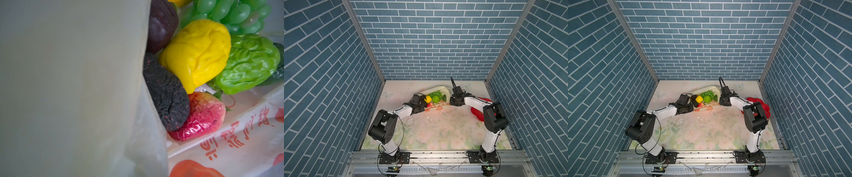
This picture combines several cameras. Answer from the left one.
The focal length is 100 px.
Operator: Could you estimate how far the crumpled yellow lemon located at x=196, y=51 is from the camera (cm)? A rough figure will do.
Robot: Roughly 10 centimeters from the viewpoint.
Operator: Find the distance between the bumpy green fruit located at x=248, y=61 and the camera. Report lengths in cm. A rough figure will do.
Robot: Around 11 centimeters.
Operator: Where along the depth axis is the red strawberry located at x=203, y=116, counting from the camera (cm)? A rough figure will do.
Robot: About 11 centimeters from the camera.
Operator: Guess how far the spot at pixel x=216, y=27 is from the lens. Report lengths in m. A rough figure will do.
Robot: I'd say 0.10 meters.
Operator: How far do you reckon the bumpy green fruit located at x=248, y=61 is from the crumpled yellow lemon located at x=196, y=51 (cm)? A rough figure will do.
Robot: Approximately 7 centimeters.
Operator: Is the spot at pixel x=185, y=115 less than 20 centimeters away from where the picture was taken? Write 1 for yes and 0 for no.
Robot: 1
